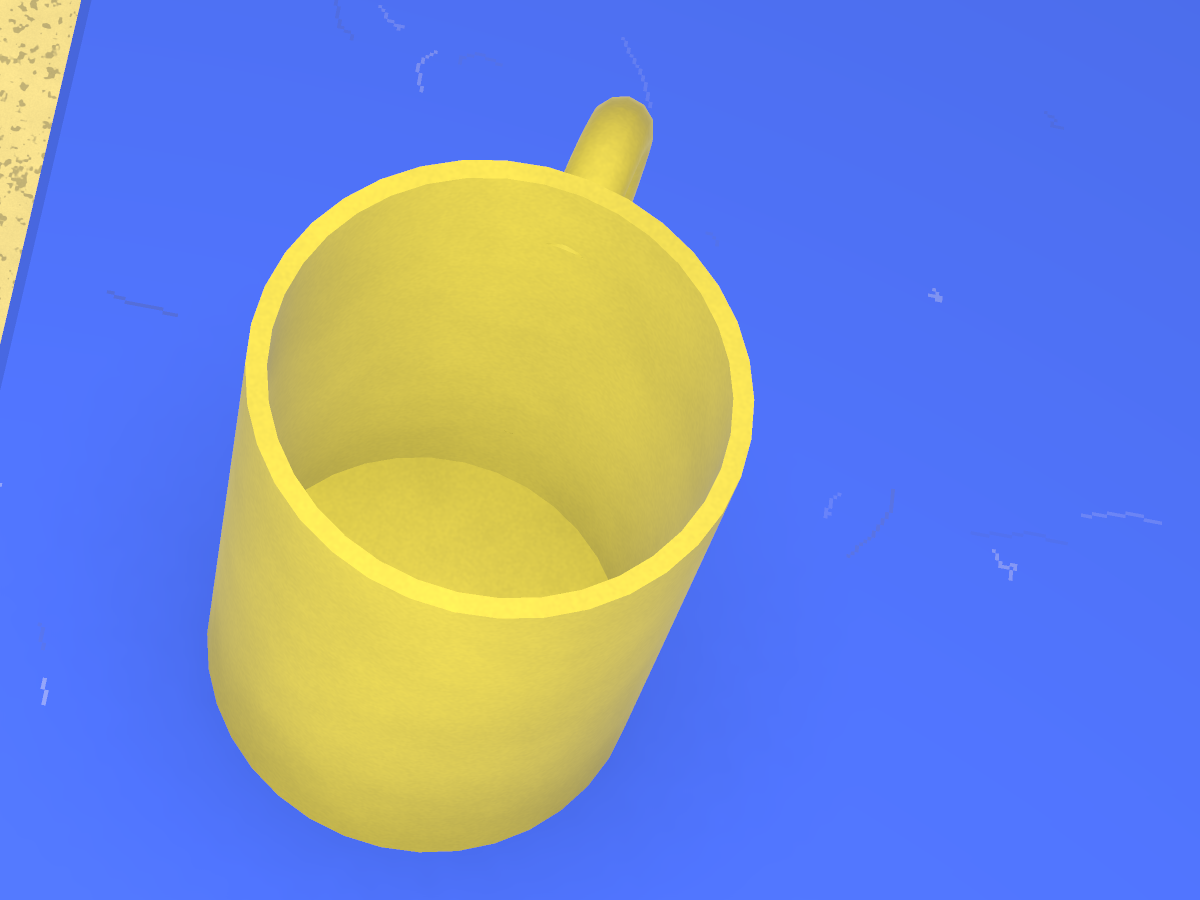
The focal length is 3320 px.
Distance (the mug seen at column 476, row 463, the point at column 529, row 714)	8.6 cm
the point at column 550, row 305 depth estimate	50.7 cm
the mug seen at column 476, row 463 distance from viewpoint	56.0 cm
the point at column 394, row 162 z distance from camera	58.8 cm
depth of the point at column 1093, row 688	56.6 cm
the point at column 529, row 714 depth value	48.3 cm
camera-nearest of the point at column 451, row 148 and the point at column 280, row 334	the point at column 280, row 334
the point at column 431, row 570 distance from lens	55.1 cm
